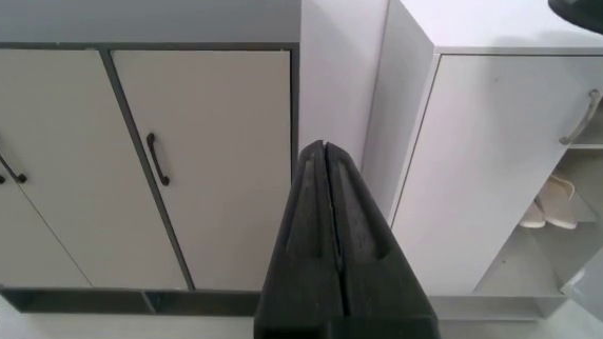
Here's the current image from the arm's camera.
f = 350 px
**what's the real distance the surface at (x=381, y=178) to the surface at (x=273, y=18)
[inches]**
14.8 in.

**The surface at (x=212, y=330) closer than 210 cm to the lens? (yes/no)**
Yes.

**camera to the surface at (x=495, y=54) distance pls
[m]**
0.439 m.

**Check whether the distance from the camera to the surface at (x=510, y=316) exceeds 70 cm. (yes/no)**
Yes.

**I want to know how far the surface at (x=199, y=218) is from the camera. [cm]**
66.1 cm.

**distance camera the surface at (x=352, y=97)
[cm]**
79.1 cm.

